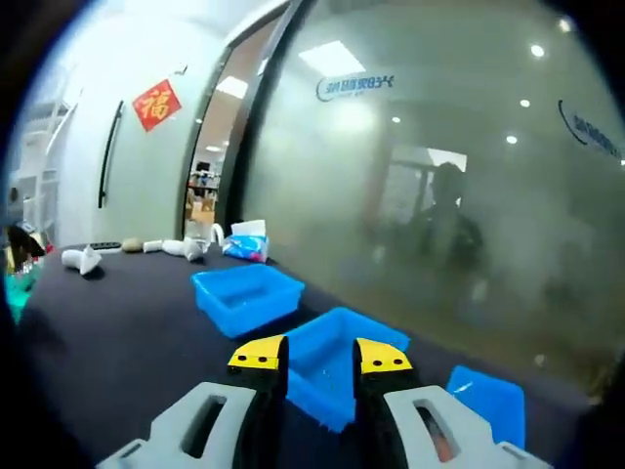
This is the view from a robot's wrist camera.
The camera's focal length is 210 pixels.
Q1. How far back from the lens is the surface at x=283, y=127?
A1. 0.596 meters

Q2. Where along the depth axis is the surface at x=488, y=198, counting from the camera?
A2. 0.274 meters

Q3. Please give distance of the surface at x=488, y=198 from the surface at x=303, y=68.
A3. 0.698 meters

